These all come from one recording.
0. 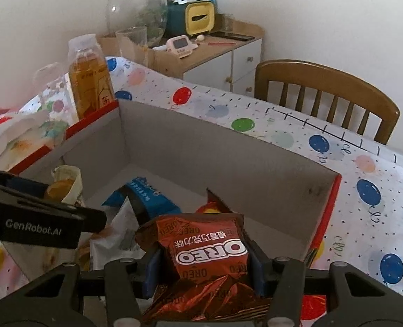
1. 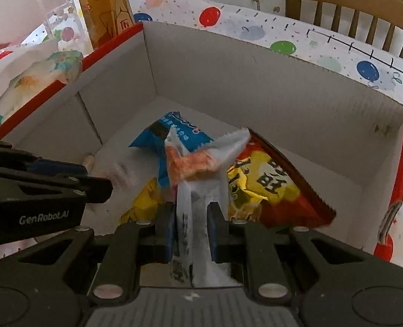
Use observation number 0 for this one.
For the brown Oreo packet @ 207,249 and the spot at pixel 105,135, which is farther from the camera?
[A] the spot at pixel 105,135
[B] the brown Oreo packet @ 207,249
A
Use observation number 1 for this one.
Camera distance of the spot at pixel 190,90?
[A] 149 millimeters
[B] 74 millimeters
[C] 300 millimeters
C
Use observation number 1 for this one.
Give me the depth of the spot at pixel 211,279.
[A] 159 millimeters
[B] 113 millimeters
B
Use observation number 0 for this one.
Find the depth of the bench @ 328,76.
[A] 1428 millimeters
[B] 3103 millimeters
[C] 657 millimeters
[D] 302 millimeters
C
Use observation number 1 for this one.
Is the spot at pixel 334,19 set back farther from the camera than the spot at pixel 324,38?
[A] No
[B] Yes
B
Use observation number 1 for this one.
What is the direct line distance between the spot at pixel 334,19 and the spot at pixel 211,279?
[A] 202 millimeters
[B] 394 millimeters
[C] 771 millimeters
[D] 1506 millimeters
C
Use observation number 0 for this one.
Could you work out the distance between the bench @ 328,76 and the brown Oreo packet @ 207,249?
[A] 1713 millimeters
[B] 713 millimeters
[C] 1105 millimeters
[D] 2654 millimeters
B
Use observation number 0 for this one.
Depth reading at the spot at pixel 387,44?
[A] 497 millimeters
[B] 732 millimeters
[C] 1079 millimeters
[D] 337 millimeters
B
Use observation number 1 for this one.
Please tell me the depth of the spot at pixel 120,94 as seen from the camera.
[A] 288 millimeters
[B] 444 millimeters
A
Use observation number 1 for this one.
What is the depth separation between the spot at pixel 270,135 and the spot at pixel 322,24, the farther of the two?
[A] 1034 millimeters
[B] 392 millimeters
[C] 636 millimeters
B
